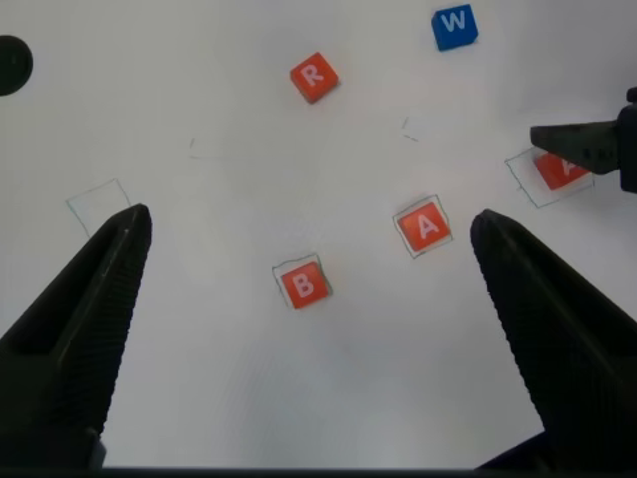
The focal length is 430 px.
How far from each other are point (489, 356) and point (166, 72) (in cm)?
36.5

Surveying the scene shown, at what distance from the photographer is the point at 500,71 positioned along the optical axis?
385 millimetres

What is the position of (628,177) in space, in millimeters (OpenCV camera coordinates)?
(176, -35, 262)

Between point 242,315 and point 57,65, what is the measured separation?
11.12 inches

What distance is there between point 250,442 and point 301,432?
0.04 metres

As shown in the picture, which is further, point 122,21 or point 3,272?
point 122,21

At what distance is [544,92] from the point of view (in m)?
0.39

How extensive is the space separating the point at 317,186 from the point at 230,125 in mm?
94

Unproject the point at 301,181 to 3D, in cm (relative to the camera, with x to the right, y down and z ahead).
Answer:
(-1.5, -4.9, 36.7)

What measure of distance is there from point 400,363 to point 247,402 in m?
0.13

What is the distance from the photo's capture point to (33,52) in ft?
1.20

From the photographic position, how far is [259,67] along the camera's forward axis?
0.38 metres

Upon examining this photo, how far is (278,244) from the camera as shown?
36.0 centimetres

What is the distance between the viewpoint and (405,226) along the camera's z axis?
35.6cm

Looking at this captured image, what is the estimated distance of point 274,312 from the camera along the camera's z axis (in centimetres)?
35.3

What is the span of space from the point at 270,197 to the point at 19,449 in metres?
0.31

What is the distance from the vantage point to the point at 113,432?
336mm

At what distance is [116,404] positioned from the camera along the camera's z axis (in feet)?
1.11

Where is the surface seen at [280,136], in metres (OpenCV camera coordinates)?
(-0.033, -0.089, 0.370)

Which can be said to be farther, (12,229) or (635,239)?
(635,239)
